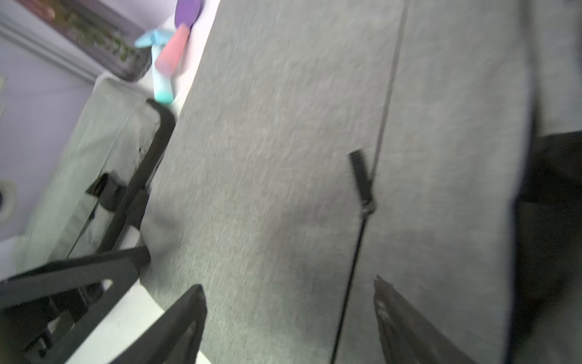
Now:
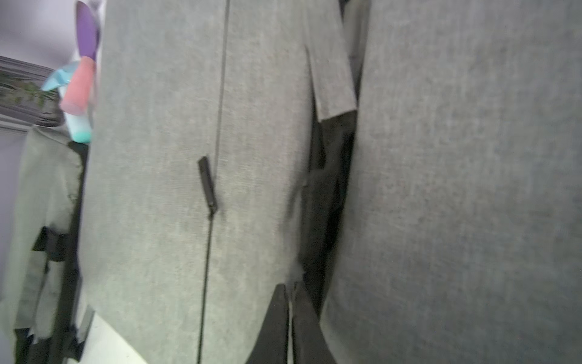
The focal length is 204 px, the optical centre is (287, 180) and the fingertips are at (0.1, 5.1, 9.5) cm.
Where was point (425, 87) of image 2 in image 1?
out of view
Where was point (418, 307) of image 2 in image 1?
out of view
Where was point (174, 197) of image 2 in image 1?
[305, 187]
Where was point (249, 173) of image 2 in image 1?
[421, 177]
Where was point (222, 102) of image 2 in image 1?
[390, 98]
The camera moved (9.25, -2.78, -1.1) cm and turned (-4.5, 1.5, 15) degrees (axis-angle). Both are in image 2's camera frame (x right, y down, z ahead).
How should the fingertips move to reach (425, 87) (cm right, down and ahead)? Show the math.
Match in image 1: out of view, so can't triangulate
Depth: about 7.6 cm
Right of the camera: about 5.1 cm
Down from the camera: about -3.2 cm
Offset = (right, down, depth) - fingertips = (5.1, -3.2, 7.6) - (0.1, 5.1, 9.5) = (5.0, -8.3, -1.9) cm
Is that point where the fingertips would close? no
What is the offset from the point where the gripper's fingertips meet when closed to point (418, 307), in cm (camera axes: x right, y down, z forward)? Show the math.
Match in image 1: out of view, so can't triangulate
Depth: about 7.8 cm
Right of the camera: about 5.0 cm
Down from the camera: about 4.5 cm
Offset = (right, down, depth) - fingertips = (5.0, 4.5, 7.8) - (0.1, 5.1, 9.5) = (4.9, -0.6, -1.7) cm
Is that point where the fingertips would close? maybe
